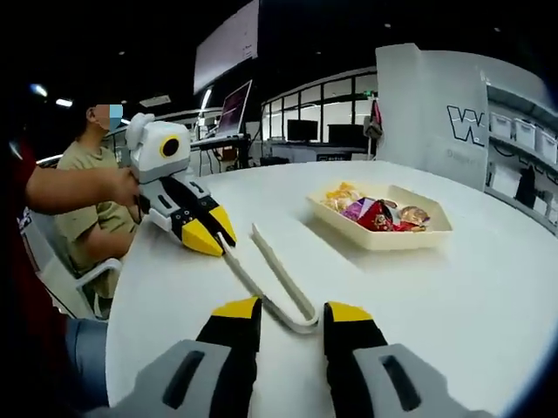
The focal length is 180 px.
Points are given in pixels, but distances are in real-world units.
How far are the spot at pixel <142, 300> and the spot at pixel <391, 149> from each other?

2.83 meters.

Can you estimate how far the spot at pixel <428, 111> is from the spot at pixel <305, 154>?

1.88 meters.

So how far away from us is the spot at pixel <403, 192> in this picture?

0.29 meters.

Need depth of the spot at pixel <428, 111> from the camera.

1.60 meters.

